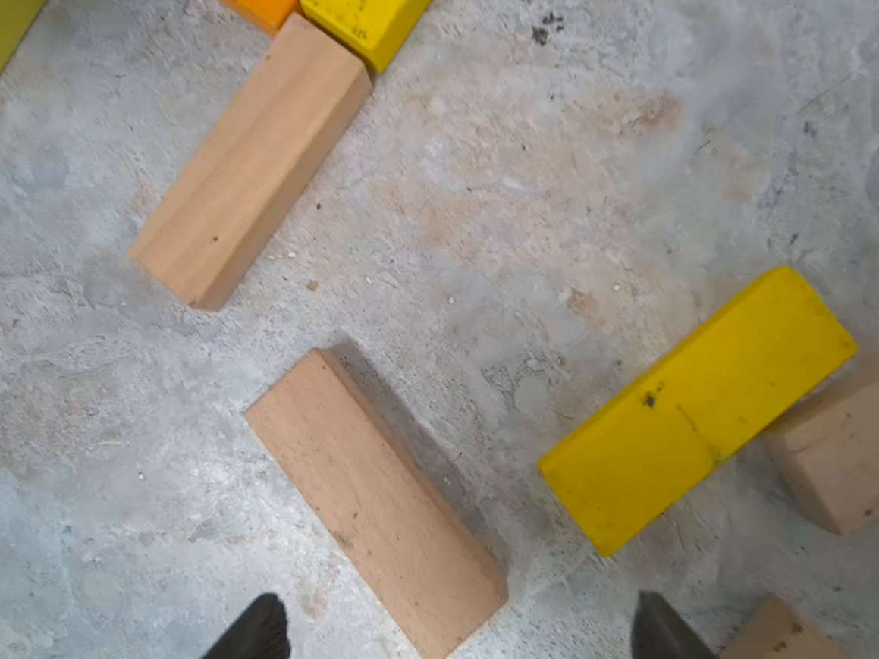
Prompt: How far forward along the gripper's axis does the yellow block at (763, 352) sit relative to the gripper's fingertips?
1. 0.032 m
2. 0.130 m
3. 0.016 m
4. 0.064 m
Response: 4

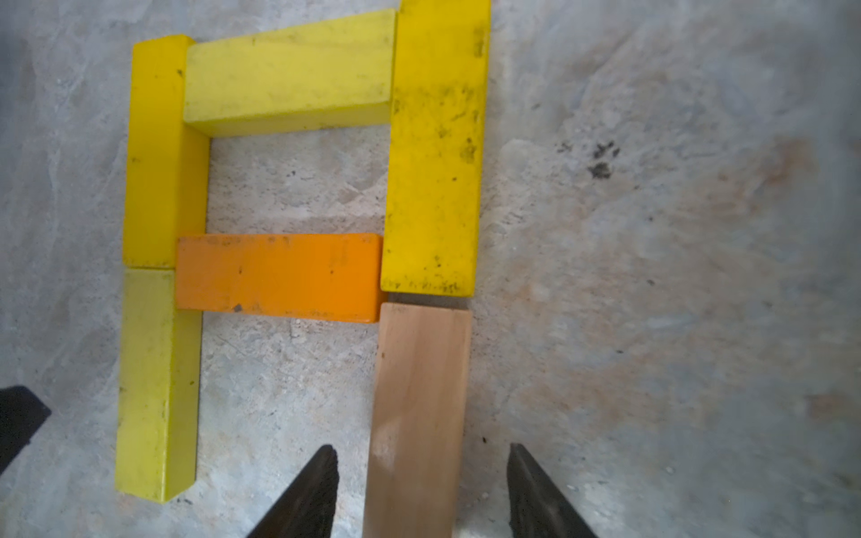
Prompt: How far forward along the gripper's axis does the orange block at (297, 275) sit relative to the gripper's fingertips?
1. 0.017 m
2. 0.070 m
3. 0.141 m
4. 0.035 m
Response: 4

